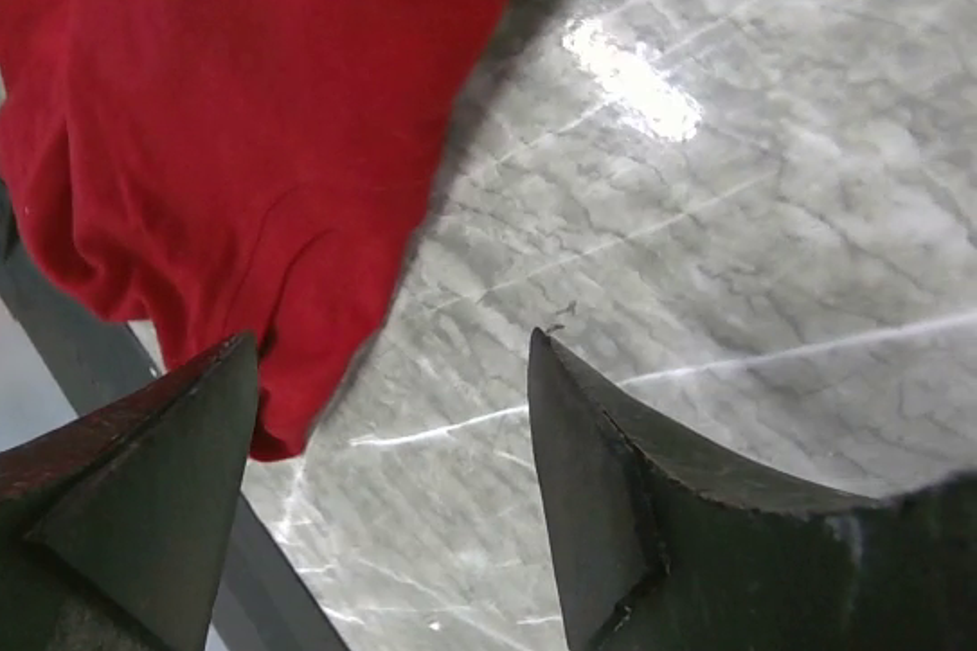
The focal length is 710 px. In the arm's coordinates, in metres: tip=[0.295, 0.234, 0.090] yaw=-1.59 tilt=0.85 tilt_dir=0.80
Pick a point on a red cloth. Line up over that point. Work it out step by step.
Red cloth: pixel (234, 56)
Where the gripper would land: (568, 258)
Gap right in the image ≈ -0.108 m
Gap up in the image ≈ 0.054 m
Image right, in the arm's axes = (cos(yaw), sin(yaw)) = (cos(-1.59), sin(-1.59)) = (-0.019, -1.000)
Image up, in the arm's axes = (-sin(yaw), cos(yaw)) = (1.000, -0.019)
Move = gap right * image right + gap up * image up = -0.108 * (-0.019, -1.000) + 0.054 * (1.000, -0.019) = (0.056, 0.107) m
Target = tip + move = (0.295, 0.234) + (0.056, 0.107) = (0.351, 0.341) m
Distance to move = sqrt(0.056^2 + 0.107^2) = 0.121 m
Already lined up (within 0.02 m)? 0.121 >= 0.02, so no
